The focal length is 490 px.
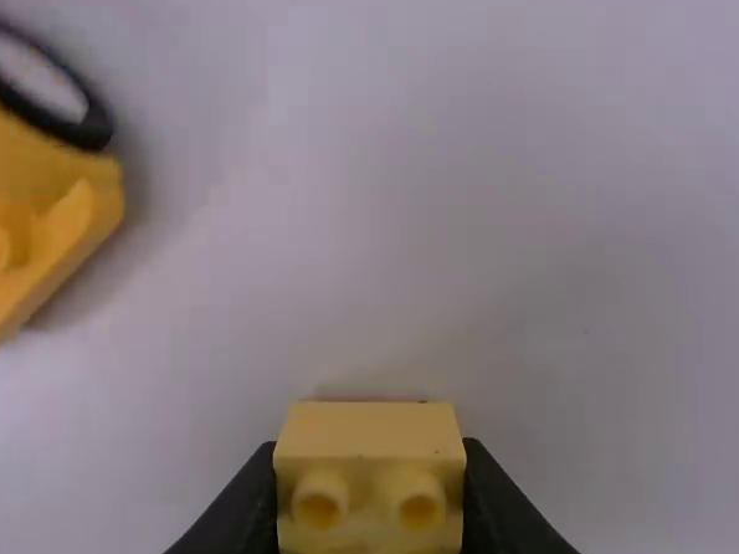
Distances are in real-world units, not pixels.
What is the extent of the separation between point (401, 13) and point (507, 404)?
0.075 m

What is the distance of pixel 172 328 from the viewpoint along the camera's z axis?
3.86 inches

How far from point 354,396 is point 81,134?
66mm

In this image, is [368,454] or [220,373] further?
[220,373]

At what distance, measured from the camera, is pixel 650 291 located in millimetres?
91

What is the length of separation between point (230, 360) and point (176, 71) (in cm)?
5.6

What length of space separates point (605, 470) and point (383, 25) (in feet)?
0.315

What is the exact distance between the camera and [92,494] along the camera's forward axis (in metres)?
0.107

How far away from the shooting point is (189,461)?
10.4 cm

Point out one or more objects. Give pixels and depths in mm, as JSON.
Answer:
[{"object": "block", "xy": [370, 426], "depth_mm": 83}]

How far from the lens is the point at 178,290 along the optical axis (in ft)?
0.316

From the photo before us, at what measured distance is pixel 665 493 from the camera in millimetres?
98

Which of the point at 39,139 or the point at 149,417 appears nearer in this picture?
the point at 39,139

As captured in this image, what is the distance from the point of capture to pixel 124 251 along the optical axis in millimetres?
95

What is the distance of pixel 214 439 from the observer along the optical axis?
0.336 feet

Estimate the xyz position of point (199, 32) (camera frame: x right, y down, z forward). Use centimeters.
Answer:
(-3.0, -4.3, 8.7)

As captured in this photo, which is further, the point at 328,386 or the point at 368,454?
the point at 328,386

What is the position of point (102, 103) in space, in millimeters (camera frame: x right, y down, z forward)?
(-48, -31, 87)
